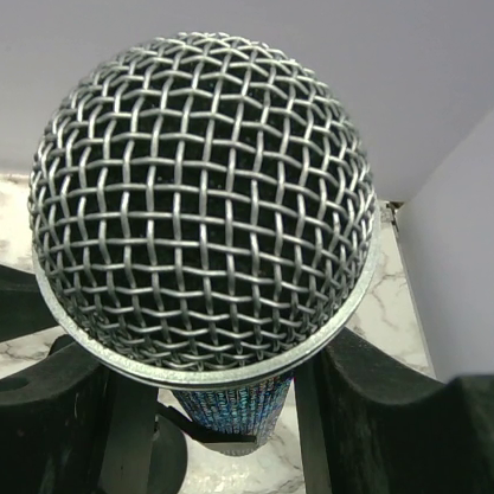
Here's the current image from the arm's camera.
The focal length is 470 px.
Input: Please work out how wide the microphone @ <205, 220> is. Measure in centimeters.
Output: Measured across, the microphone @ <205, 220> comes to 6.0 centimeters.
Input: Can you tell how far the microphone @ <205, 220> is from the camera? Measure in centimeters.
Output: From the viewpoint of this photo, the microphone @ <205, 220> is 6.7 centimeters away.
